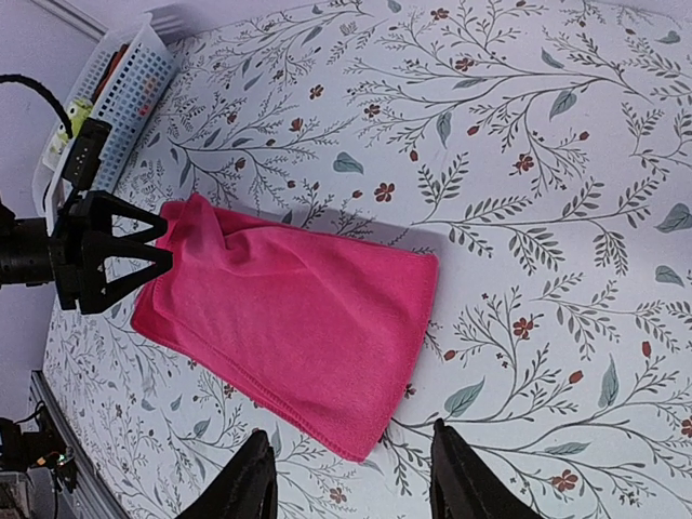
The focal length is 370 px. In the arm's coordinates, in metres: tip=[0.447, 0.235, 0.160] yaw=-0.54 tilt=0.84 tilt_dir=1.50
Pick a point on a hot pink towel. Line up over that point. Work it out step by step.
Hot pink towel: pixel (308, 319)
Going straight down, the gripper lands at: (456, 393)
Error right in the image ≈ -0.101 m
Error up in the image ≈ 0.056 m
Image right, in the arm's axes = (cos(yaw), sin(yaw)) = (cos(-0.54), sin(-0.54)) = (0.858, -0.514)
Image up, in the arm's axes = (-sin(yaw), cos(yaw)) = (0.514, 0.858)
Move = error right × image right + error up × image up = -0.101 × (0.858, -0.514) + 0.056 × (0.514, 0.858) = (-0.058, 0.100) m
Goal = tip + move = (0.447, 0.235) + (-0.058, 0.100) = (0.389, 0.335) m
Distance to move = √((-0.058)² + 0.100²) = 0.116 m
Lined up to begin with (within 0.02 m)? 0.116 ≥ 0.02, so no
